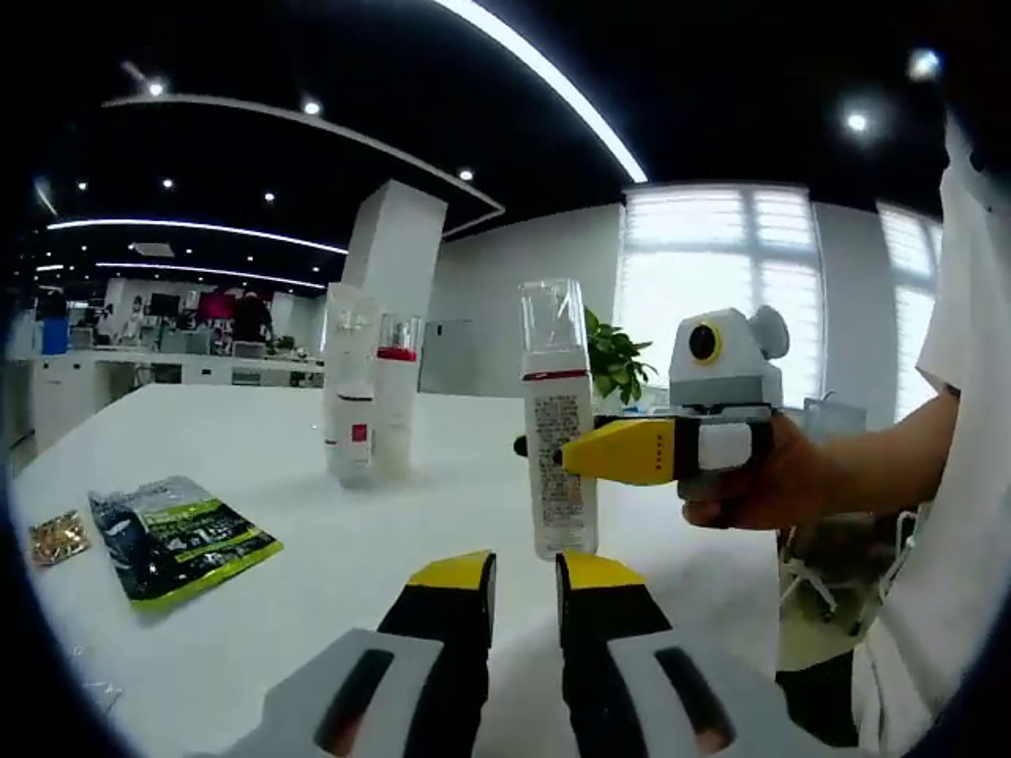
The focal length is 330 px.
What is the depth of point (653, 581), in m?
0.18
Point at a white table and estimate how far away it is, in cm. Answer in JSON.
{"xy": [300, 630], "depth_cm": 9.3}
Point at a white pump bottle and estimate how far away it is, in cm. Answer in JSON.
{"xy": [556, 419], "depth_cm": 13.7}
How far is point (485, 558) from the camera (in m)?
0.10
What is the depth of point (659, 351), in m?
2.30
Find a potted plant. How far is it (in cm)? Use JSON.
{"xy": [618, 360], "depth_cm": 106.3}
